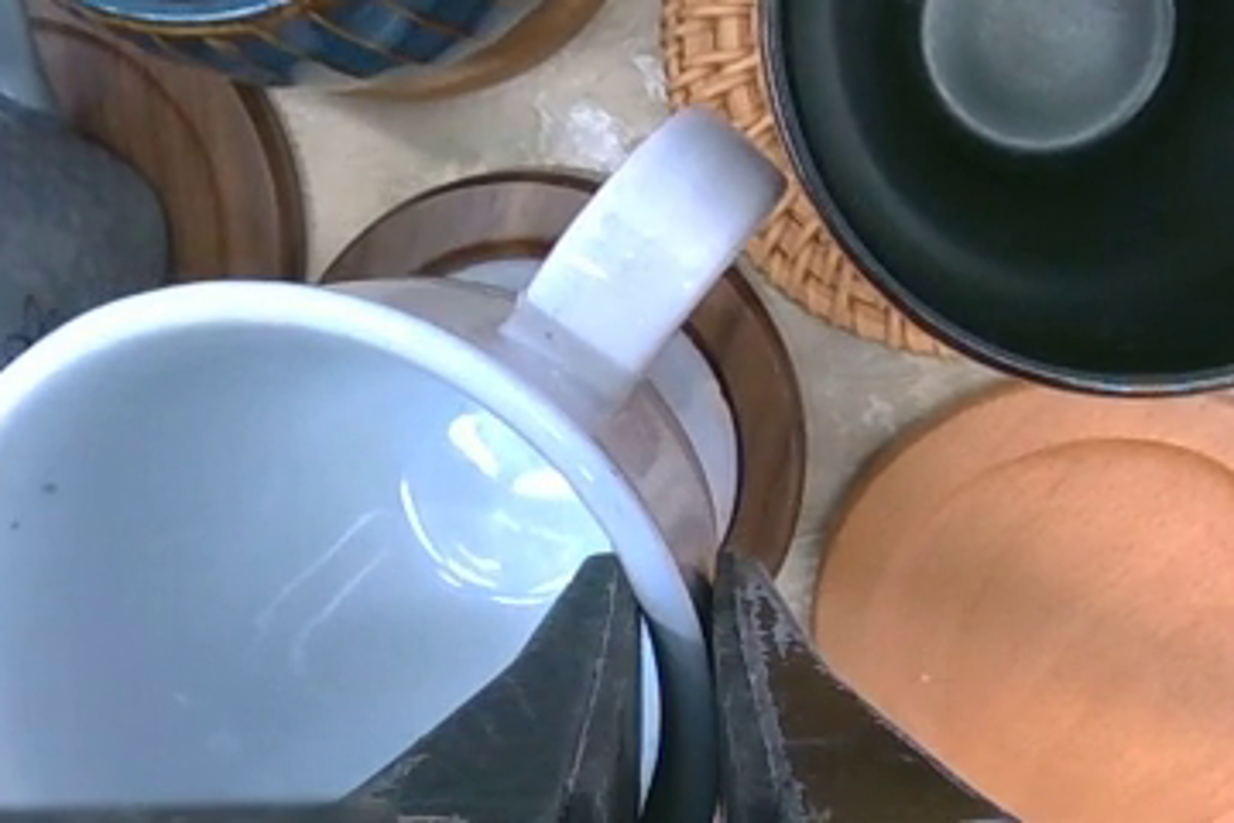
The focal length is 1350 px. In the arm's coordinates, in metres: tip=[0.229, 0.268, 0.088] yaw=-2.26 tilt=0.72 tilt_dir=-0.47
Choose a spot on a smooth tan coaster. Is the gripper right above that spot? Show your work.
Smooth tan coaster: pixel (1119, 608)
Spot straight below the gripper: (767, 463)
Error right in the picture ≈ 0.055 m
Error up in the picture ≈ -0.022 m
Picture right, in the arm's axes = (cos(yaw), sin(yaw)) = (cos(-2.26), sin(-2.26)) = (-0.636, -0.772)
Picture up, in the arm's axes = (-sin(yaw), cos(yaw)) = (0.772, -0.636)
Move = error right × picture right + error up × picture up = 0.055 × (-0.636, -0.772) + (-0.022) × (0.772, -0.636) = (-0.052, -0.028) m
Goal = tip + move = (0.229, 0.268) + (-0.052, -0.028) = (0.177, 0.240) m
Distance to move = √((-0.052)² + (-0.028)²) = 0.059 m
Lined up (within 0.02 m)? 0.059 ≥ 0.02, so no
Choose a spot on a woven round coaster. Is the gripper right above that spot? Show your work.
Woven round coaster: pixel (707, 36)
Spot straight below the gripper: (767, 463)
Error right in the picture ≈ -0.009 m
Error up in the picture ≈ 0.066 m
Picture right, in the arm's axes = (cos(yaw), sin(yaw)) = (cos(-2.26), sin(-2.26)) = (-0.636, -0.772)
Picture up, in the arm's axes = (-sin(yaw), cos(yaw)) = (0.772, -0.636)
Move = error right × picture right + error up × picture up = -0.009 × (-0.636, -0.772) + 0.066 × (0.772, -0.636) = (0.057, -0.035) m
Goal = tip + move = (0.229, 0.268) + (0.057, -0.035) = (0.286, 0.233) m
Distance to move = √(0.057² + (-0.035)²) = 0.067 m
Lined up (within 0.02 m)? 0.067 ≥ 0.02, so no
